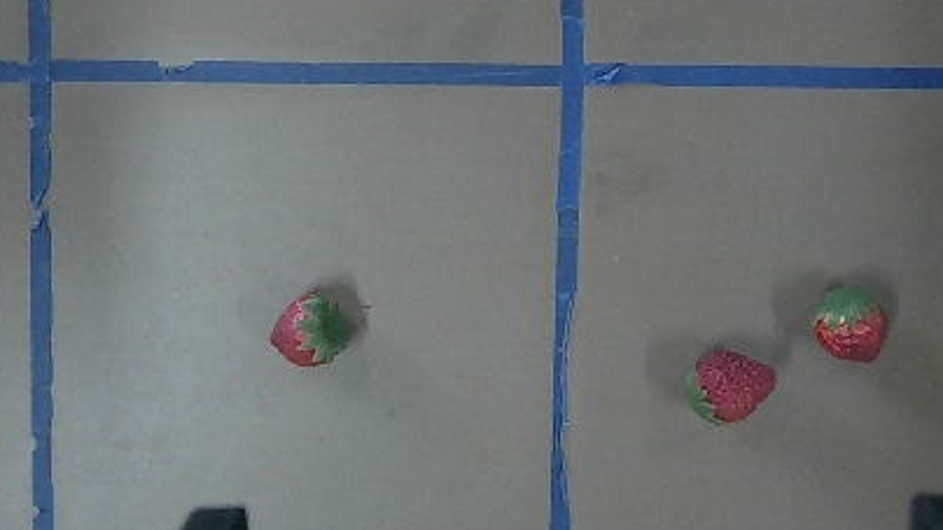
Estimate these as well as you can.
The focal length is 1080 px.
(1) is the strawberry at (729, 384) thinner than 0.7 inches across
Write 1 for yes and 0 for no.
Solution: 0
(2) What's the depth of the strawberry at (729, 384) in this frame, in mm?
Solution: 477 millimetres
